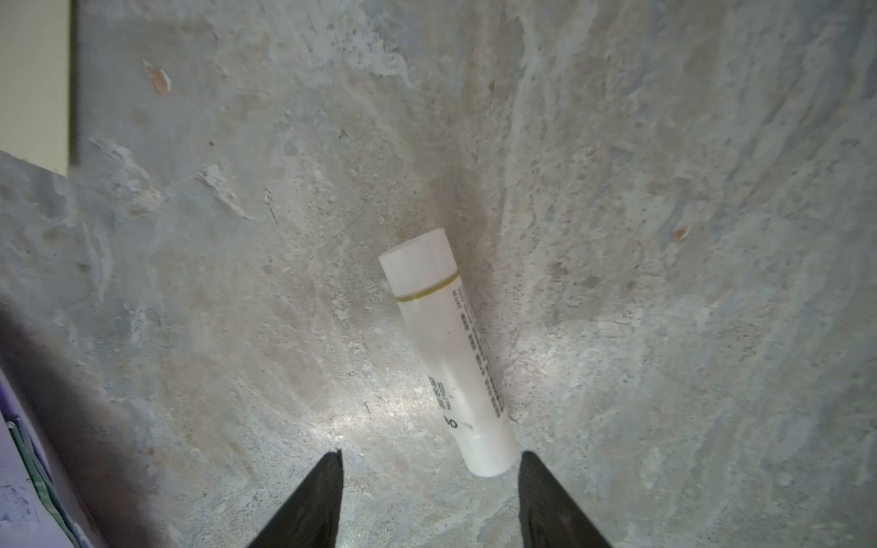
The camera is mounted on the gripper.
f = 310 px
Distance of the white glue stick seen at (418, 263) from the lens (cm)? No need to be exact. 10
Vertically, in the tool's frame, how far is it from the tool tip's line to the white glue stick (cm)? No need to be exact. up by 5
